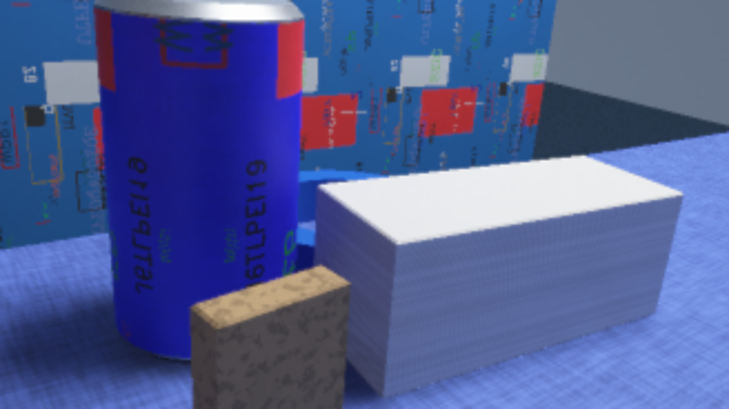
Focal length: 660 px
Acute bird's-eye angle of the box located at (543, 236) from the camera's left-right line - 29°
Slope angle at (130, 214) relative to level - 90°
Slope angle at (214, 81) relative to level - 90°
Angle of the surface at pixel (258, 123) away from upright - 0°
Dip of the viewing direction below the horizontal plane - 20°
